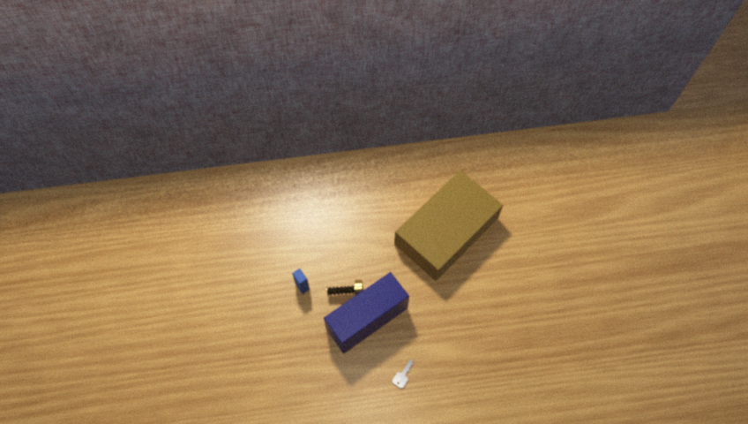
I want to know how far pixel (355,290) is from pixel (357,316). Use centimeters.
7
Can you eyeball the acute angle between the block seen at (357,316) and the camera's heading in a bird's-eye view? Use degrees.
54
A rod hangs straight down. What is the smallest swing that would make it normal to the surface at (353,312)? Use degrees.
0
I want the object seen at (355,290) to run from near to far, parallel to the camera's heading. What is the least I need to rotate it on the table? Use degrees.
86
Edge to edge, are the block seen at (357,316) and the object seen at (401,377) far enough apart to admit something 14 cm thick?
No.
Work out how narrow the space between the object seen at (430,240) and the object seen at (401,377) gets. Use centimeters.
14
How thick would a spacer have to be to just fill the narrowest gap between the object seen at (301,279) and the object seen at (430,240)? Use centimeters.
16
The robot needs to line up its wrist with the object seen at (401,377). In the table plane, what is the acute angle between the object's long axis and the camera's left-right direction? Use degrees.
57
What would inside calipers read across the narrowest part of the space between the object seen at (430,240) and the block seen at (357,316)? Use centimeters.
6
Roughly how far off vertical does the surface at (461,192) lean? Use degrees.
90
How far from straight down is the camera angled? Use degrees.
26
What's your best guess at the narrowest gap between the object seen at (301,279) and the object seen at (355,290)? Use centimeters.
3
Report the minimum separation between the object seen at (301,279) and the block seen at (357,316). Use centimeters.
7
